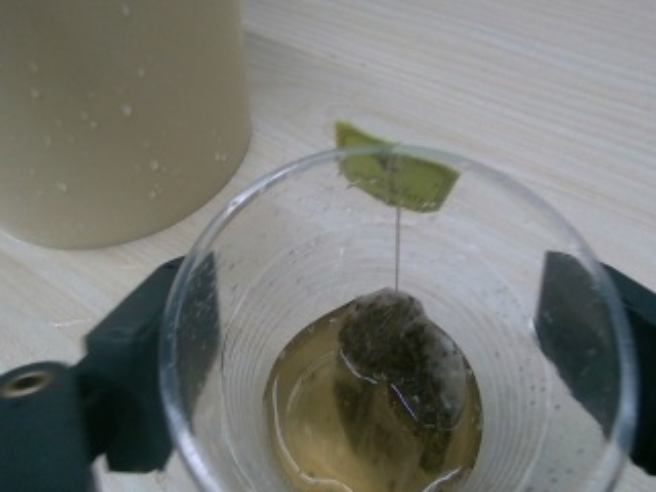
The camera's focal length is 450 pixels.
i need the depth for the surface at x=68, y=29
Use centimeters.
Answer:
The depth is 11.7 cm.
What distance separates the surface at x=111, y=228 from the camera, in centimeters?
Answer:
Depth: 18.1 cm.
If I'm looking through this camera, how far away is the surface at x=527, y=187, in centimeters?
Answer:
That's 20.6 cm.
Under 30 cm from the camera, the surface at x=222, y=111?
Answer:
yes
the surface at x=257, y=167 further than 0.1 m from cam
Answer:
yes
